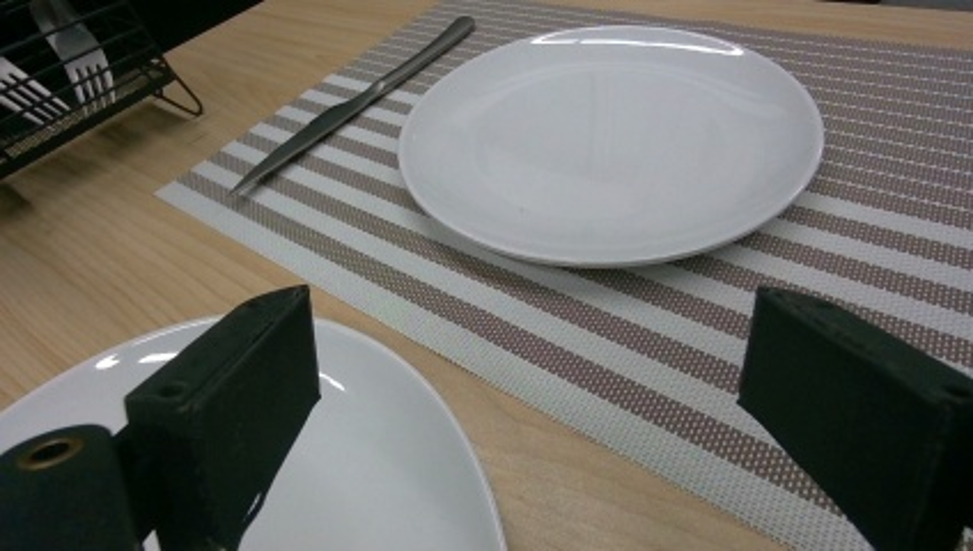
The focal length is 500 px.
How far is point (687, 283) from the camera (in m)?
0.197
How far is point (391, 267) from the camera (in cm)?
22.7
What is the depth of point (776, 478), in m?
0.147
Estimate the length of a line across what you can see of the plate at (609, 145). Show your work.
Physical size ≈ 19.4 cm
Opposite edges: (400, 146), (822, 146)
Size in the image = 822 - 400 = 422 px
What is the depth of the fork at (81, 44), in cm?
29.5
